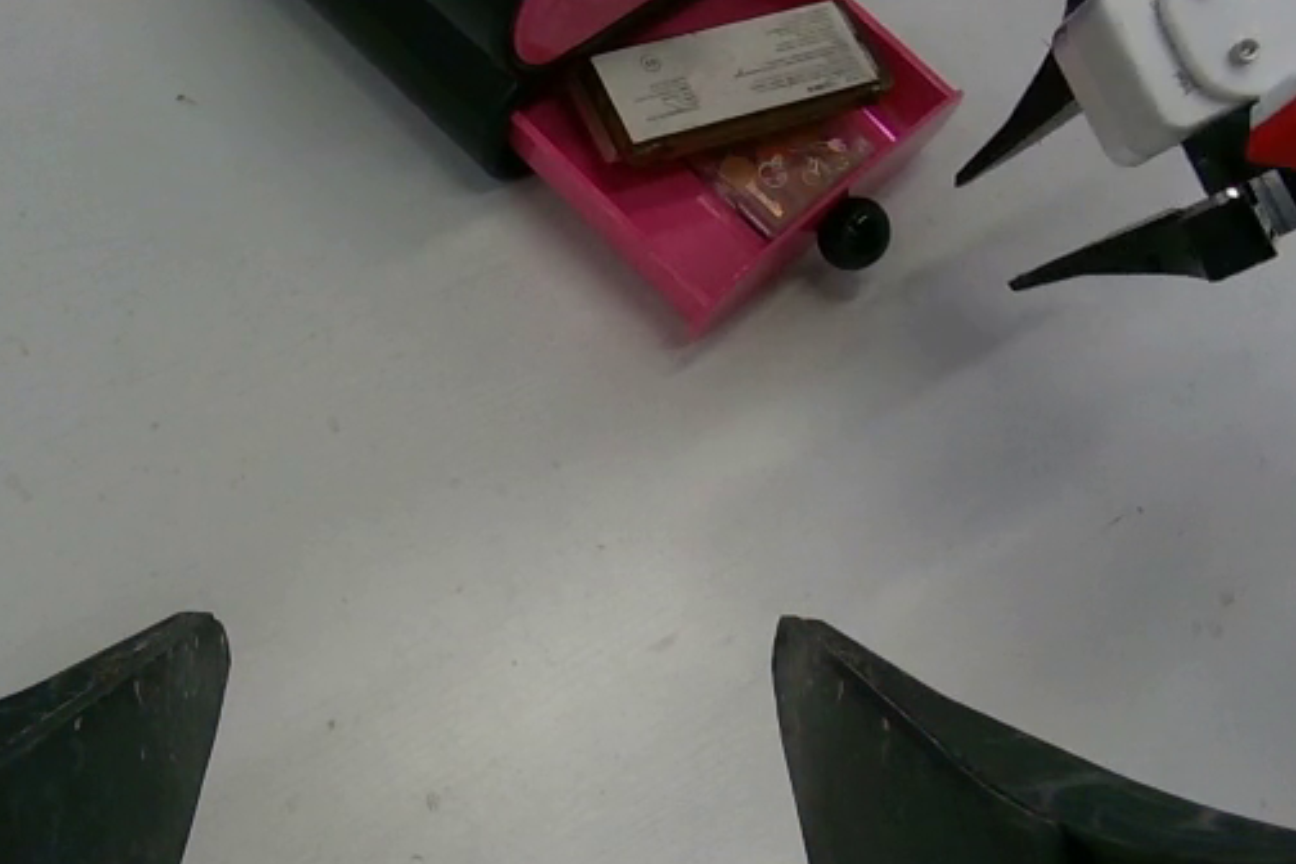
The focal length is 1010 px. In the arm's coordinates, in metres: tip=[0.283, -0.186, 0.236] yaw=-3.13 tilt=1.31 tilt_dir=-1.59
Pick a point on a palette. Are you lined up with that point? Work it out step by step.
Palette: at (731, 81)
Where the gripper would land if lowered straight down: (450, 836)
Offset right in the image ~ 0.105 m
Offset up in the image ~ 0.302 m
Image right, in the arm's axes = (cos(yaw), sin(yaw)) = (cos(-3.13), sin(-3.13)) = (-1.000, -0.012)
Image up, in the arm's axes = (-sin(yaw), cos(yaw)) = (0.012, -1.000)
Move = offset right * image right + offset up * image up = 0.105 * (-1.000, -0.012) + 0.302 * (0.012, -1.000) = (-0.101, -0.303) m
Target = tip + move = (0.283, -0.186) + (-0.101, -0.303) = (0.182, -0.489) m
Distance to move = sqrt((-0.101)**2 + (-0.303)**2) = 0.319 m
Lined up (within 0.02 m)? 0.319 >= 0.02, so no
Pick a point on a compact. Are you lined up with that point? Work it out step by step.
Compact: at (803, 153)
Where the gripper would land if lowered straight down: (450, 836)
Offset right in the image ~ 0.146 m
Offset up in the image ~ 0.296 m
Image right, in the arm's axes = (cos(yaw), sin(yaw)) = (cos(-3.13), sin(-3.13)) = (-1.000, -0.012)
Image up, in the arm's axes = (-sin(yaw), cos(yaw)) = (0.012, -1.000)
Move = offset right * image right + offset up * image up = 0.146 * (-1.000, -0.012) + 0.296 * (0.012, -1.000) = (-0.142, -0.298) m
Target = tip + move = (0.283, -0.186) + (-0.142, -0.298) = (0.141, -0.484) m
Distance to move = sqrt((-0.142)**2 + (-0.298)**2) = 0.330 m
Lined up (within 0.02 m)? 0.330 >= 0.02, so no
